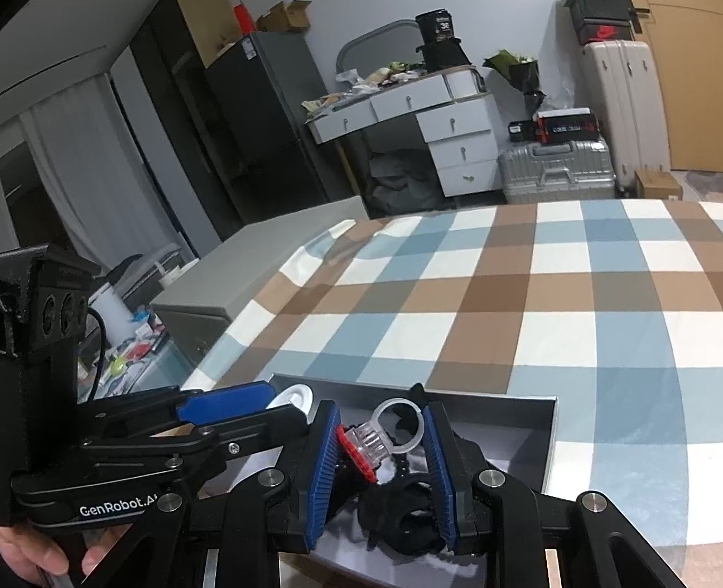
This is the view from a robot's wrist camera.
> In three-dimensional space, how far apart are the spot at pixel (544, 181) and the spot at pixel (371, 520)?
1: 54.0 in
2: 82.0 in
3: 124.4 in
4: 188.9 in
1
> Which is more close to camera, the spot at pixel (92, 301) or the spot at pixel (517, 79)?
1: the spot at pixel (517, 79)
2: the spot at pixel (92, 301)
2
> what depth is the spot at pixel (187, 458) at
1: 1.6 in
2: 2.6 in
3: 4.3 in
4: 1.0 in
3
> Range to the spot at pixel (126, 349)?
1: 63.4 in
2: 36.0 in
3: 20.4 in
2
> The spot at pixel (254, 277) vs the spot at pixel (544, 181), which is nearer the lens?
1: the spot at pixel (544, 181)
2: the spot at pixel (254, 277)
2
